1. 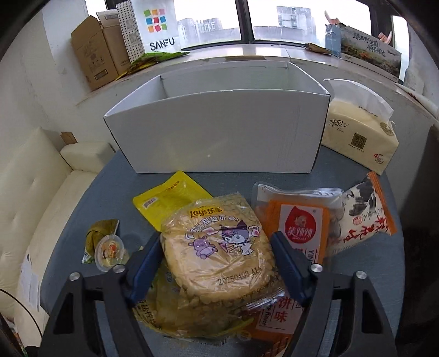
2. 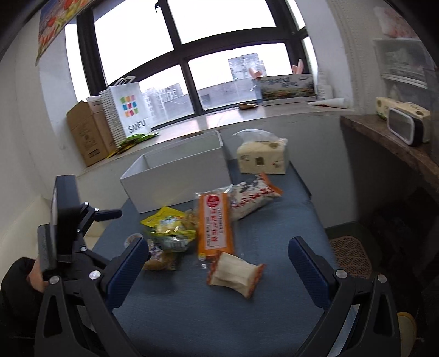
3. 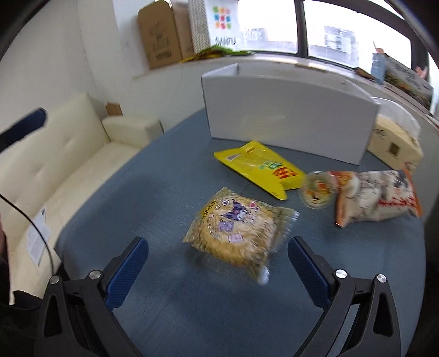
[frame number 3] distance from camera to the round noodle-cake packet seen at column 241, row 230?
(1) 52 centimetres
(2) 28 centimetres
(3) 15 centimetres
3
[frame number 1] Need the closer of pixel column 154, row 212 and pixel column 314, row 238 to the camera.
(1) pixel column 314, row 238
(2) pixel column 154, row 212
1
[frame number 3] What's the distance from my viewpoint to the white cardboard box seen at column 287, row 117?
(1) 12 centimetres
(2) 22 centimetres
2
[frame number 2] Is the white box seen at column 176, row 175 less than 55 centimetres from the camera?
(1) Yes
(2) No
1
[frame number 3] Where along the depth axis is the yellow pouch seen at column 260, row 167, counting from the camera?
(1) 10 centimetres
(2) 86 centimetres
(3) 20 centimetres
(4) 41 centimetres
3
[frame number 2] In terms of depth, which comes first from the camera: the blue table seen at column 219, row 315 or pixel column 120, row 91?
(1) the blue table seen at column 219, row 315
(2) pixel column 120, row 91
1
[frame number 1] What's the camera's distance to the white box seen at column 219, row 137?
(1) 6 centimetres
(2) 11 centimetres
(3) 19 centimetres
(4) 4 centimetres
3
